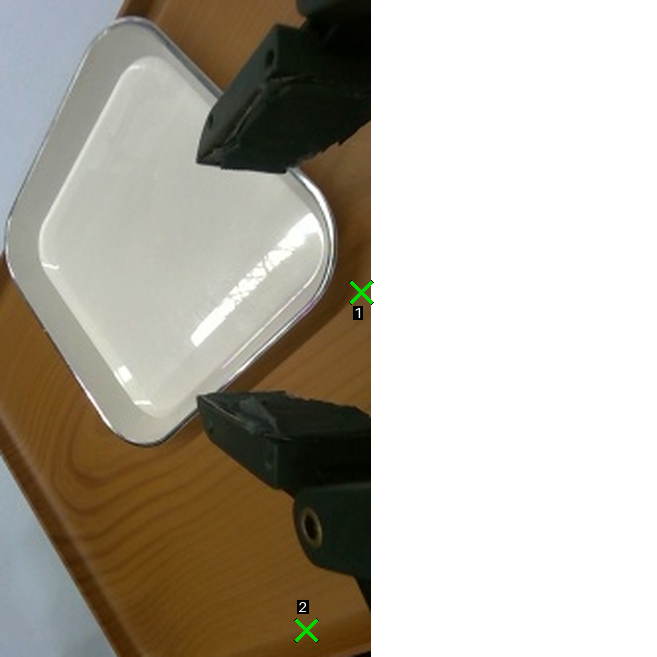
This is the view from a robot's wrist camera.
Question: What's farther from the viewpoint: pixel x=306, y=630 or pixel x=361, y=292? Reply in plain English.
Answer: Pixel x=306, y=630.

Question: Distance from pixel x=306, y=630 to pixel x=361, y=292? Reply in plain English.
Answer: roughly 15.7 cm

